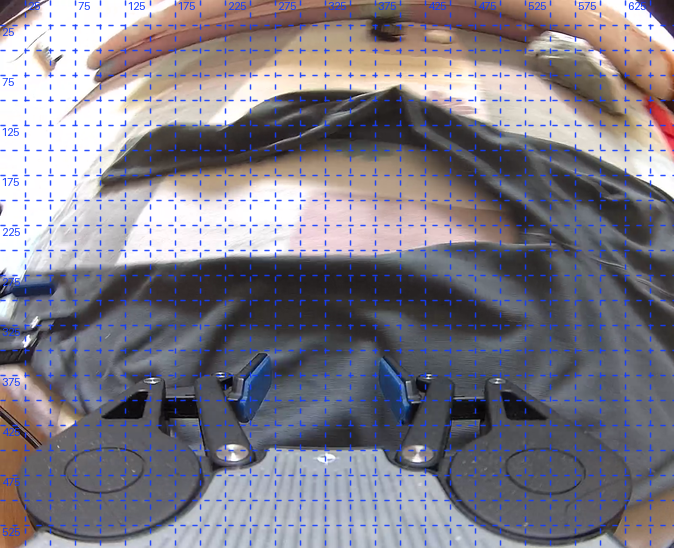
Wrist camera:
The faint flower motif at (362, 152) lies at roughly 292mm from the camera.
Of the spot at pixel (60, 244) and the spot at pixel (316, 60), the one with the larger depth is the spot at pixel (316, 60).
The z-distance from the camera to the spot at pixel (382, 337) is 196mm.
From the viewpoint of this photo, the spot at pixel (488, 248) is 215mm away.
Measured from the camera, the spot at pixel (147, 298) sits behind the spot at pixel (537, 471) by 195mm.
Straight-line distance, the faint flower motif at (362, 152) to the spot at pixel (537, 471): 304mm.
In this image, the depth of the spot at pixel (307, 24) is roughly 577mm.
